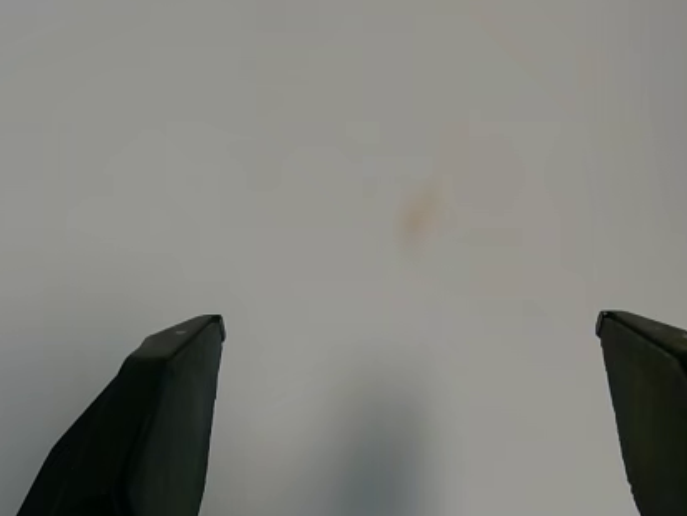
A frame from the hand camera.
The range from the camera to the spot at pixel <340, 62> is 10.6 in.
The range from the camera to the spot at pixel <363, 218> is 9.3 in.
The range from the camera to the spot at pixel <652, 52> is 11.9 in.
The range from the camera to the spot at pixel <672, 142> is 10.9 in.
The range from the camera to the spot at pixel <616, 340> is 4.5 in.
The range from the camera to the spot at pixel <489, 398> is 8.3 in.
